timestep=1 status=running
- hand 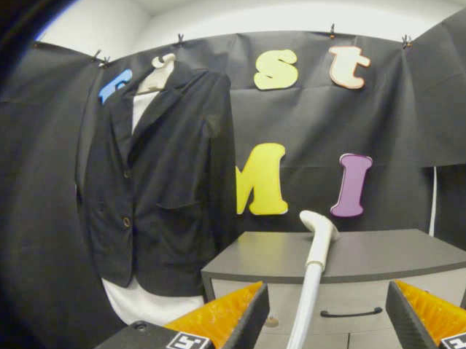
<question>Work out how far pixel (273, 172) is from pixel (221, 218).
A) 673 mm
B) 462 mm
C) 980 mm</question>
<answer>B</answer>
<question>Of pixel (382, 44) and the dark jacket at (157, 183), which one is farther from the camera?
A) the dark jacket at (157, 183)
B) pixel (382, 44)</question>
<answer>B</answer>
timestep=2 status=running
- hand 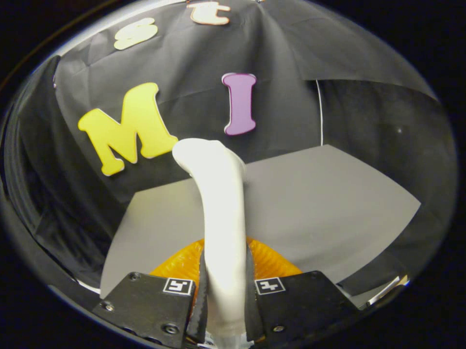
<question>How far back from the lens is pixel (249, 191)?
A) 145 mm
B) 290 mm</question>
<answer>B</answer>
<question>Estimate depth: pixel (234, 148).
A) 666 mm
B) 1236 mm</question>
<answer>A</answer>
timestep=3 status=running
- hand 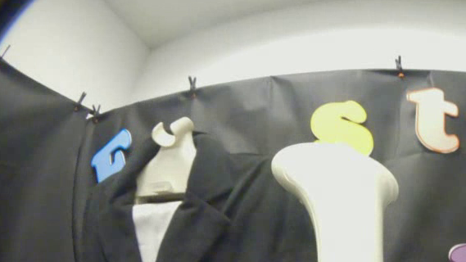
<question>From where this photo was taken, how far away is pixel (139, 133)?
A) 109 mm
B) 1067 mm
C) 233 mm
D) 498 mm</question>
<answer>B</answer>
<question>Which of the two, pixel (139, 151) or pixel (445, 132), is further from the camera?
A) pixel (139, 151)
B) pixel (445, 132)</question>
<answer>B</answer>
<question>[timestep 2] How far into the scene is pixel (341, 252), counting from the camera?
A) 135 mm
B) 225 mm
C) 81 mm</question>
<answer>A</answer>
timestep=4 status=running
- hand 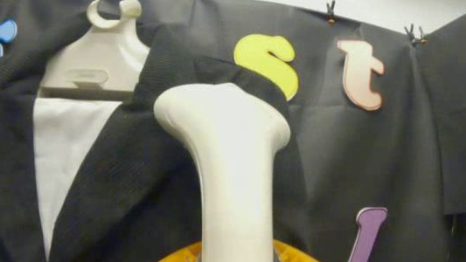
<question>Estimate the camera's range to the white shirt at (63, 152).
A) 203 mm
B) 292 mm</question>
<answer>A</answer>
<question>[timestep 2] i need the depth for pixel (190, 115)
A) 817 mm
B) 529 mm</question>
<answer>B</answer>
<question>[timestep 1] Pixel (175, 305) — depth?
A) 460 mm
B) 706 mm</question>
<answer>A</answer>
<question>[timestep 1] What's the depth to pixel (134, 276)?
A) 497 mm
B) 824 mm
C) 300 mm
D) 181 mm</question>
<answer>A</answer>
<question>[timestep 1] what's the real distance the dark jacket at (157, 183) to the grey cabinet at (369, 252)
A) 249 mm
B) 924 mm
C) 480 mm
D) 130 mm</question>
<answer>C</answer>
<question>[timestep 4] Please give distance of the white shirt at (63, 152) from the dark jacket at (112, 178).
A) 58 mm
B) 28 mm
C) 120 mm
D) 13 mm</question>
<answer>A</answer>
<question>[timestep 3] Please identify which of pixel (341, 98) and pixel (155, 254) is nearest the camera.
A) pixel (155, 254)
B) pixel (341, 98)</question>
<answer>A</answer>
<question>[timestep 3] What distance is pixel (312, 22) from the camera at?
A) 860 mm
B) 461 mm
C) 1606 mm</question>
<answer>C</answer>
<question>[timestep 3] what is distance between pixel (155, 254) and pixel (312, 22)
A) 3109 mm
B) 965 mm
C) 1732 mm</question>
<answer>C</answer>
